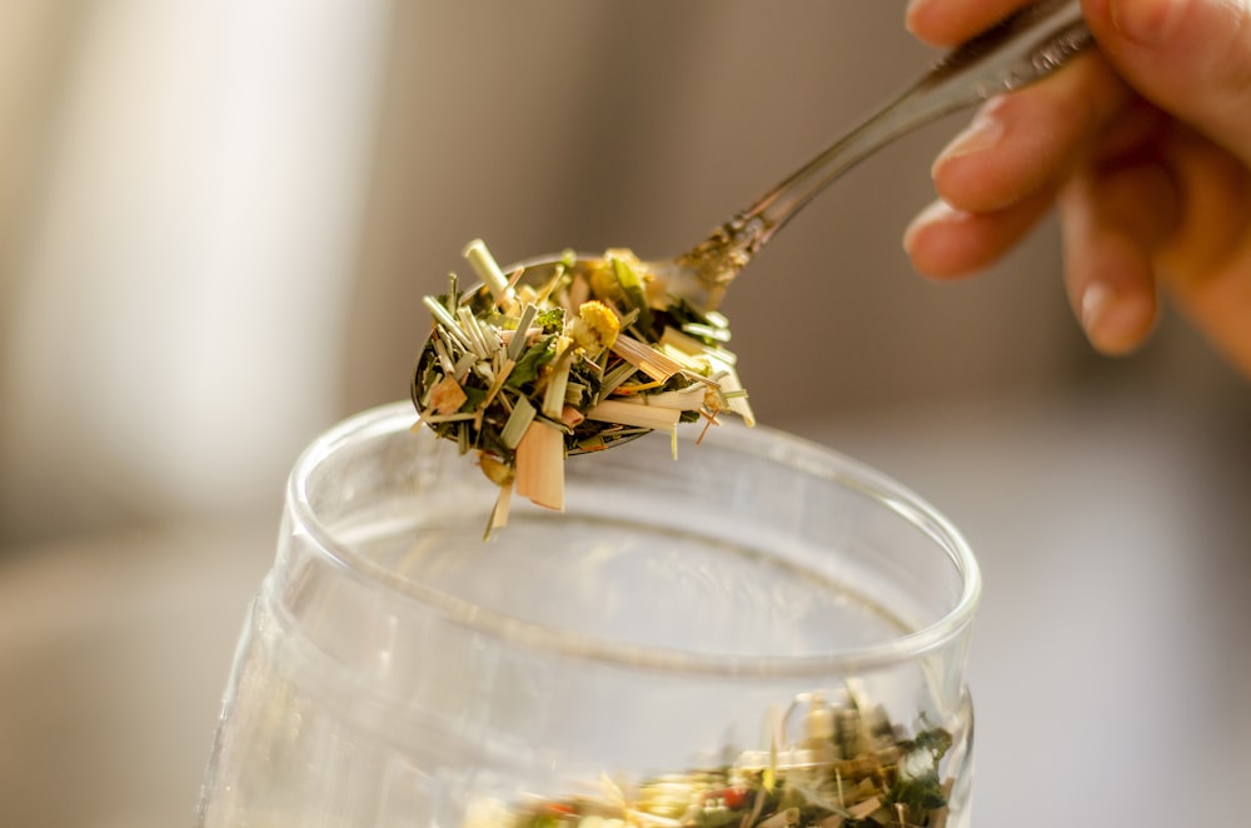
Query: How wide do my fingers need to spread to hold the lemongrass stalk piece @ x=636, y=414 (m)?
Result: 0.003 m.
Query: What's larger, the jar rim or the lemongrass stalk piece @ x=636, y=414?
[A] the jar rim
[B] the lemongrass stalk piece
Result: [A]
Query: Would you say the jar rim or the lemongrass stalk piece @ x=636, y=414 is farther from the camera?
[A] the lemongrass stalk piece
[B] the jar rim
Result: [A]
